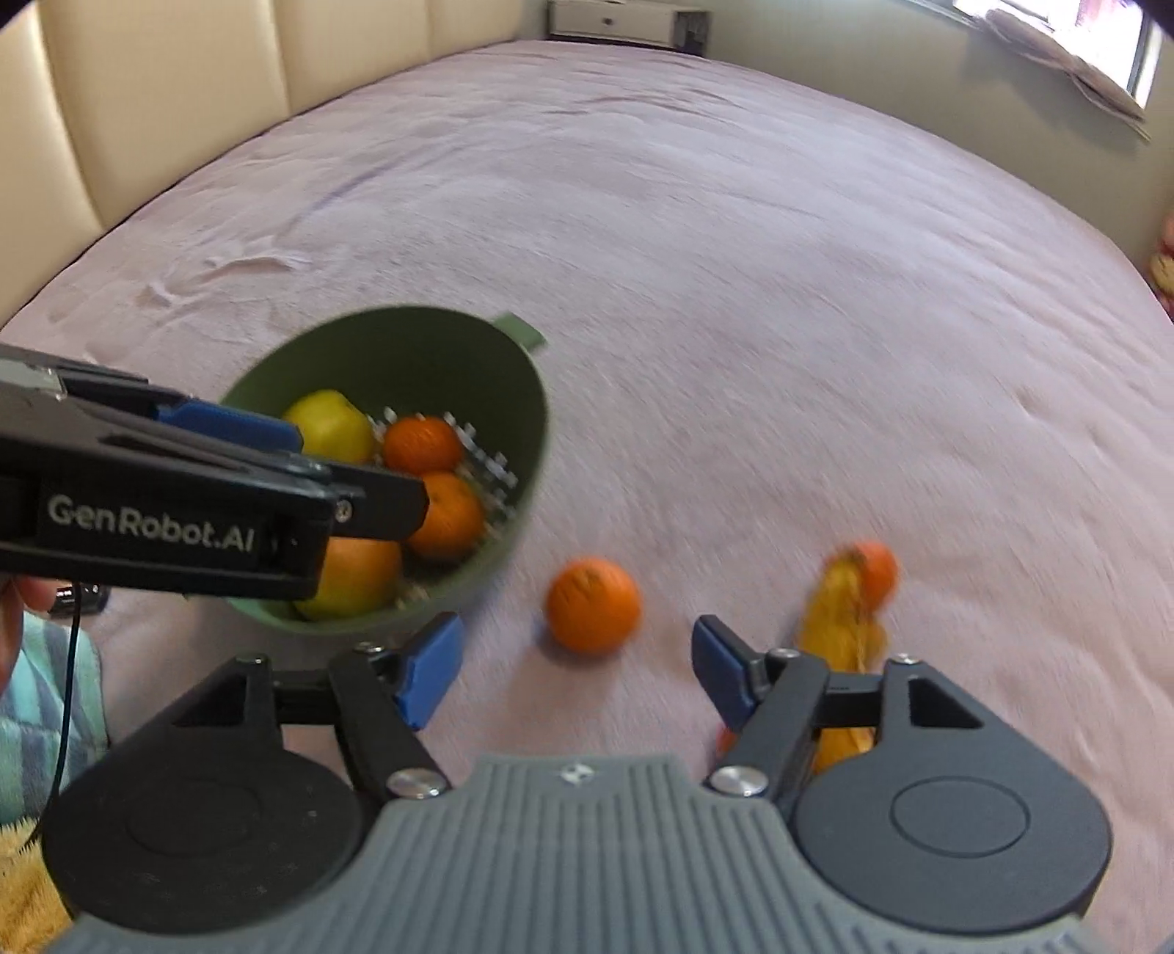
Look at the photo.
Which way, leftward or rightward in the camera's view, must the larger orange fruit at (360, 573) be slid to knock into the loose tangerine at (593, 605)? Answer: rightward
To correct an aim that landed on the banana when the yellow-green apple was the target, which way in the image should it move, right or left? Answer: left
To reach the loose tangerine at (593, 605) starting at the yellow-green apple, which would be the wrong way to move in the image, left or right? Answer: left
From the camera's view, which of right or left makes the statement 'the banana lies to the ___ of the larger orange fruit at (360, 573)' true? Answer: right
